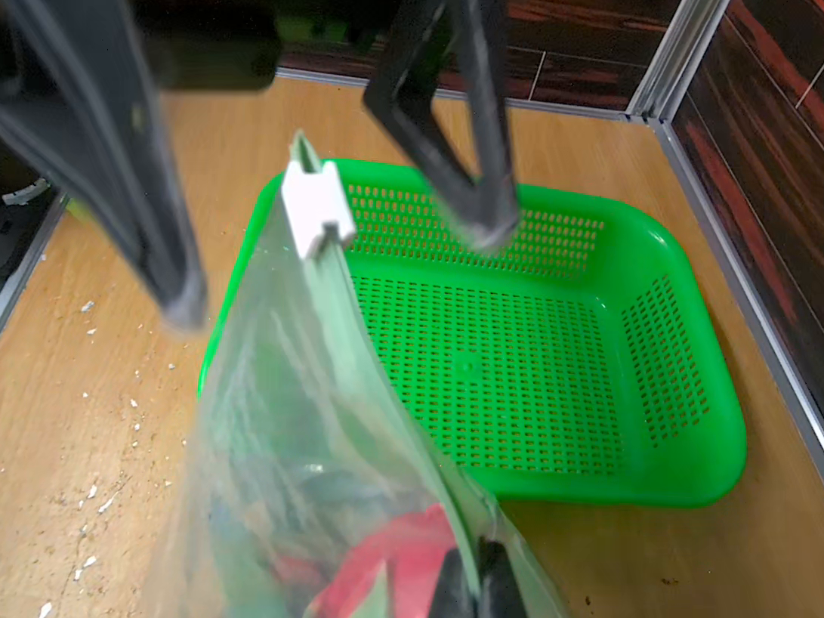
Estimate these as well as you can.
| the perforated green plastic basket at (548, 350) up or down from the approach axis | down |
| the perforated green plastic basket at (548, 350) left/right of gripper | right |
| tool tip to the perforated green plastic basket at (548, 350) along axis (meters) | 0.353 |
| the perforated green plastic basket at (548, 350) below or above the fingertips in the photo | above |
